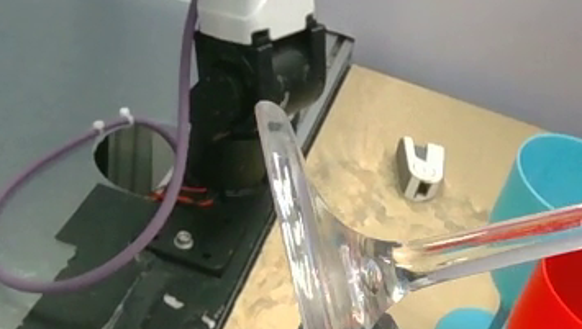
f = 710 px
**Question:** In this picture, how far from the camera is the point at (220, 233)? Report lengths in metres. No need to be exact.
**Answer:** Around 0.53 metres.

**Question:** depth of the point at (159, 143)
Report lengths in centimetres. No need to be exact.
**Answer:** 62 centimetres or so.

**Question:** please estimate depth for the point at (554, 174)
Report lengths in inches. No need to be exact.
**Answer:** Maybe 17 inches.

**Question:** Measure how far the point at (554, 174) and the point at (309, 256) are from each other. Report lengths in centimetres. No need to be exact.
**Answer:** Roughly 37 centimetres in a straight line.

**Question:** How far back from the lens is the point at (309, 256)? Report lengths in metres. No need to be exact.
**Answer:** The camera is 0.10 metres from the point at (309, 256).

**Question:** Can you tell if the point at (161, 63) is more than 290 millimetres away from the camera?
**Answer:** Yes.

